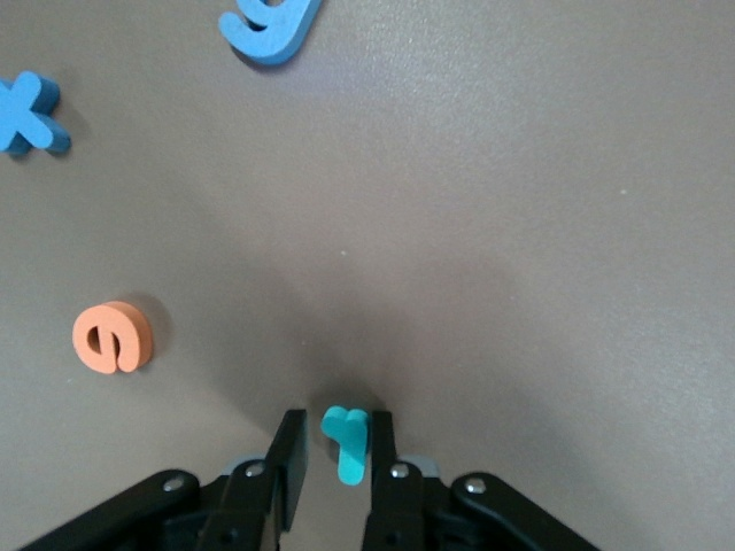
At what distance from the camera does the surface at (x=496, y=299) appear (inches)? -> Roughly 5.8 inches.
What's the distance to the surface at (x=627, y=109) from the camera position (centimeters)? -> Roughly 13.5 centimeters.
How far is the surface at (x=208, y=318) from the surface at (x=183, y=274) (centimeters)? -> Roughly 1.8 centimeters.
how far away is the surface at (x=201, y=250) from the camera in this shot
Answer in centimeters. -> Roughly 15.5 centimeters.
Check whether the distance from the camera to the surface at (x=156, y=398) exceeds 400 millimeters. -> No.
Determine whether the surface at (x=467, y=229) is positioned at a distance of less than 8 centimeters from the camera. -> No.
